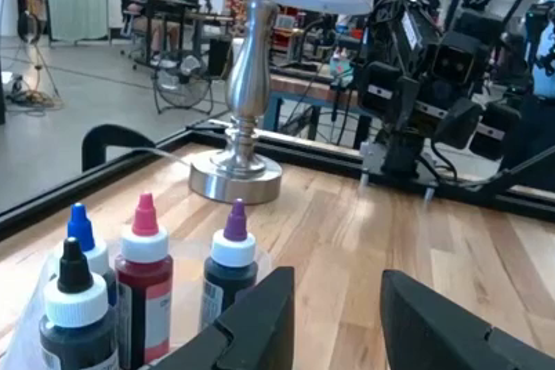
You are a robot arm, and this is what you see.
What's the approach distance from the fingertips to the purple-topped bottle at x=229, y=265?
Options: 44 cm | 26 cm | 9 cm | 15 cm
15 cm
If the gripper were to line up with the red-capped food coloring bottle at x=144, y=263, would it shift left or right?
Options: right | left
left
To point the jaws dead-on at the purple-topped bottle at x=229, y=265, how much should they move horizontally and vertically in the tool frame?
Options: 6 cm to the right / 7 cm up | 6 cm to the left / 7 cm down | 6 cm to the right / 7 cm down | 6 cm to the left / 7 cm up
6 cm to the left / 7 cm down
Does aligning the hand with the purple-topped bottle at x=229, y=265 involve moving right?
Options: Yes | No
No
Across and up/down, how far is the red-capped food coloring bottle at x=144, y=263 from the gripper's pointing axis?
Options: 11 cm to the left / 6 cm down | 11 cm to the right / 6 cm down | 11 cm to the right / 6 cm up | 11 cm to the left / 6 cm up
11 cm to the left / 6 cm down
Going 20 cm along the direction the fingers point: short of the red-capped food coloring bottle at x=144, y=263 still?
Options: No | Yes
No
